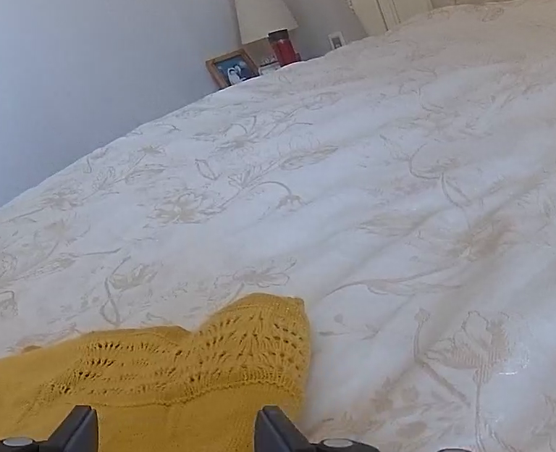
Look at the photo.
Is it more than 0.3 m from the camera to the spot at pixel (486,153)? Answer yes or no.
yes
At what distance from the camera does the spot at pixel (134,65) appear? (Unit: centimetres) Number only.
173.7
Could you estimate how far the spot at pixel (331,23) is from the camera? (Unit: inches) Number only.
71.0
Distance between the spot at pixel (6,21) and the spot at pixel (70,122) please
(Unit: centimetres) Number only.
39.5
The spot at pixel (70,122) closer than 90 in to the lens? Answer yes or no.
yes
